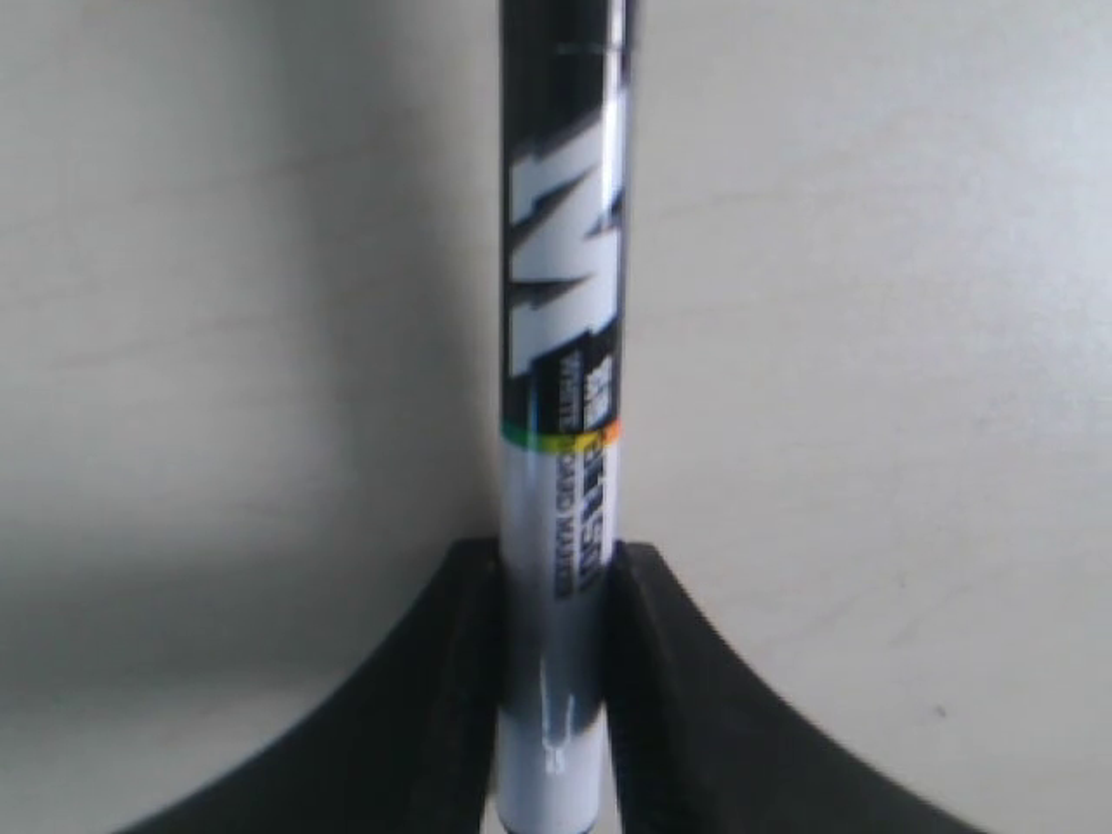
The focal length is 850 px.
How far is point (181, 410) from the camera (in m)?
0.107
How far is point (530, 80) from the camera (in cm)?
8.2
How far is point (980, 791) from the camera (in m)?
0.165
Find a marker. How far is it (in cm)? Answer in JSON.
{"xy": [565, 47], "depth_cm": 8.0}
